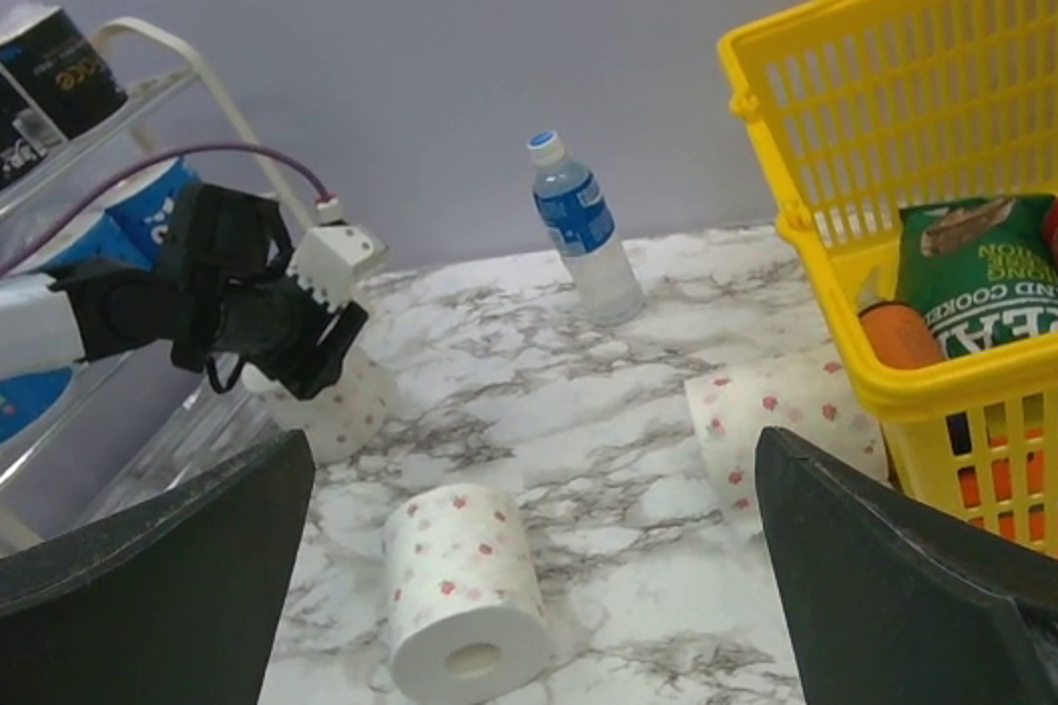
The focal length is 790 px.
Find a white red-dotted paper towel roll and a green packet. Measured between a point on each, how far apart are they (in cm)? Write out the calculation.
White red-dotted paper towel roll: at (466, 613), depth: about 49.9 cm
Green packet: at (976, 266), depth: about 58.0 cm
Offset across the image: about 43.3 cm
Depth offset = 58.0 - 49.9 = 8.1 cm
Straight-line distance = sqrt(offset across the image^2 + depth offset^2) = sqrt(43.3^2 + 8.1^2) = 44.1 cm
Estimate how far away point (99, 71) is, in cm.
76.9
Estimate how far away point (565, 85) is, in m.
0.831
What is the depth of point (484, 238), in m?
1.012
